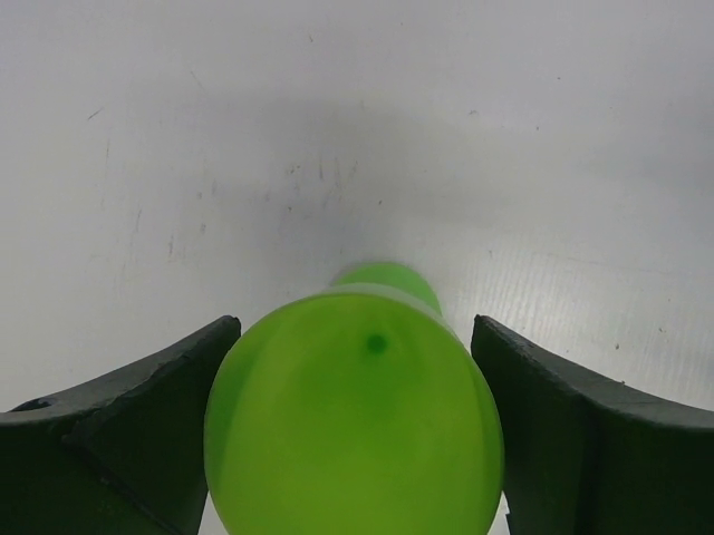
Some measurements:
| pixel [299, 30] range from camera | 27.1 centimeters |
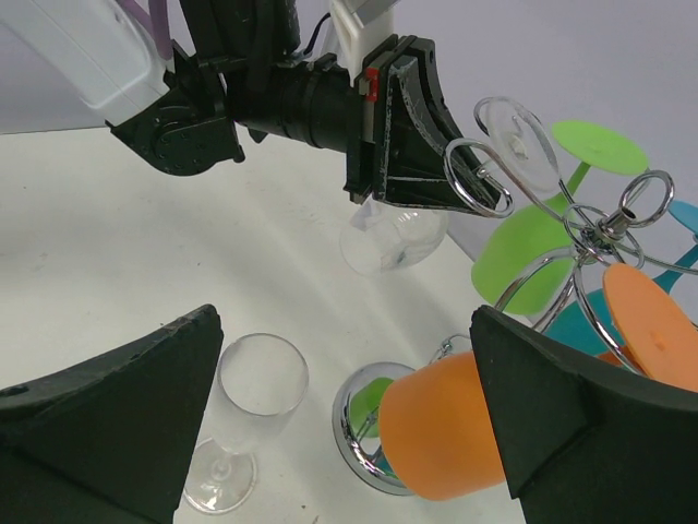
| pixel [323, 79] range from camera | 28.2 centimeters |
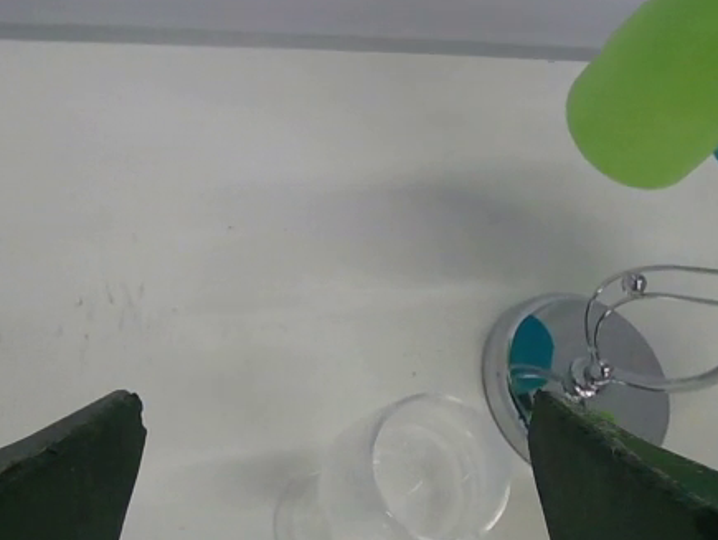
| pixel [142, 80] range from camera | 51.6 centimeters |
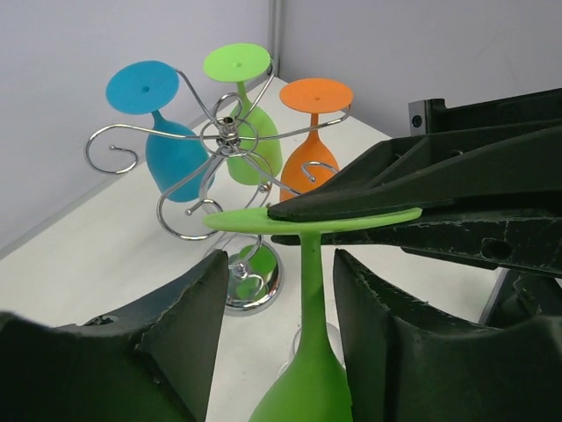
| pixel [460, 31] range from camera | 62.8 centimeters |
